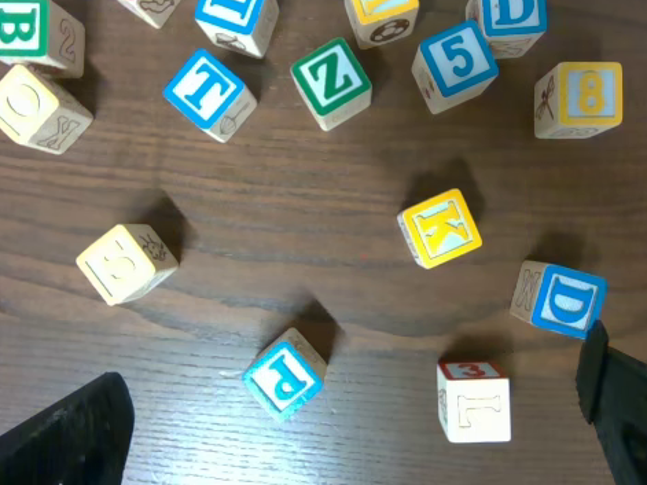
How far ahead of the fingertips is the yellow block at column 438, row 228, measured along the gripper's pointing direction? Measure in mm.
123 millimetres.

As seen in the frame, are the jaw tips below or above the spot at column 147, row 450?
Above.

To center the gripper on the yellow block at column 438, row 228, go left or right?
Right.

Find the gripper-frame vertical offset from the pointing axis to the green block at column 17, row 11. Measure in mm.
81 millimetres up.

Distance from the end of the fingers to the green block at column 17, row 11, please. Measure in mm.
249 millimetres.

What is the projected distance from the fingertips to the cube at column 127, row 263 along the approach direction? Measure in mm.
118 millimetres.

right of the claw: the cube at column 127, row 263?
No.

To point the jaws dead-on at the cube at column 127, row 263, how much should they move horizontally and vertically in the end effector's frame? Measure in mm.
106 millimetres left, 31 millimetres down.

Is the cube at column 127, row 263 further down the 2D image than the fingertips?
No.

